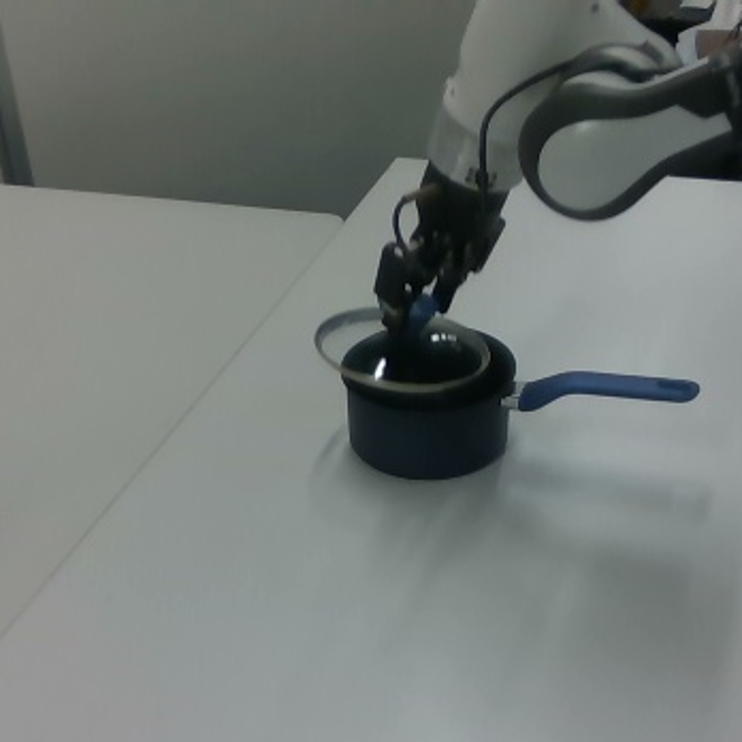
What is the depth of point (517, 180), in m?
1.08
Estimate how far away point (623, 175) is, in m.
0.93
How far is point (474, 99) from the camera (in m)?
1.03
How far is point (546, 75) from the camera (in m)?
1.00
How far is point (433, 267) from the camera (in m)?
1.15
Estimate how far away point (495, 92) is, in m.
1.01
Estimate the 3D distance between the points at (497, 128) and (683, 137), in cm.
17.4
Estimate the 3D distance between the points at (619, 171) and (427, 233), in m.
0.23
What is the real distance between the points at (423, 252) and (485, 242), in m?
0.10
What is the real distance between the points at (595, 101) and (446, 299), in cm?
34.1
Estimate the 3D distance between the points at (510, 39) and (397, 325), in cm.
29.9
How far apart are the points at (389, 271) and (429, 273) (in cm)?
4.0
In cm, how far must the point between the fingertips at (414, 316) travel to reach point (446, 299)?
3.5
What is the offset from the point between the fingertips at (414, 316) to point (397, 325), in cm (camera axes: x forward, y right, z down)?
-3.1, -1.8, 1.2
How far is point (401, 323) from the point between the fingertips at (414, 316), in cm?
3.9
